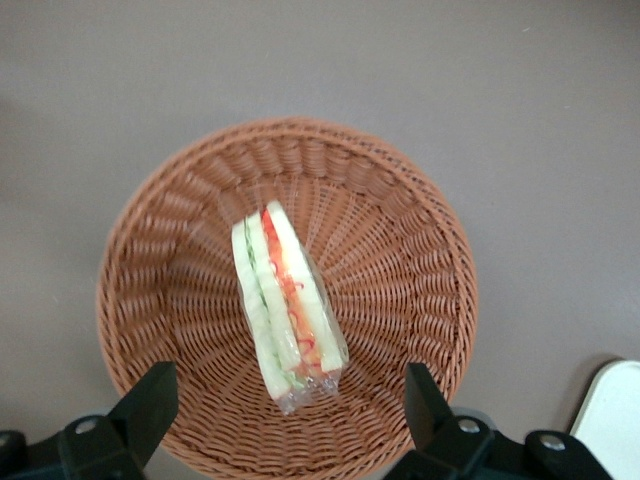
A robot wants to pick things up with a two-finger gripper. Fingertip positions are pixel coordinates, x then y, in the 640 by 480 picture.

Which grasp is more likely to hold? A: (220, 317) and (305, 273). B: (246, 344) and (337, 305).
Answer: B

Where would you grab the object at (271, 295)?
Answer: [[244, 344], [337, 297]]

